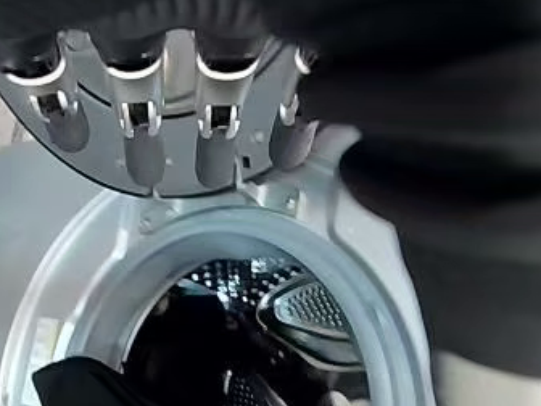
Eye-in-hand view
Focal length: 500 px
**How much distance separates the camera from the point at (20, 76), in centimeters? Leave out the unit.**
11.3

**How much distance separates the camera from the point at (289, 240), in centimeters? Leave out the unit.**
41.2

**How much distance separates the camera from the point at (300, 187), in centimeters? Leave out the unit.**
42.1

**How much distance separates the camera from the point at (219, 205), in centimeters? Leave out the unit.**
44.5

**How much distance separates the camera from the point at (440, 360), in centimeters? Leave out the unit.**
8.7

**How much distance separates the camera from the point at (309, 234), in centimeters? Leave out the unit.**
40.5

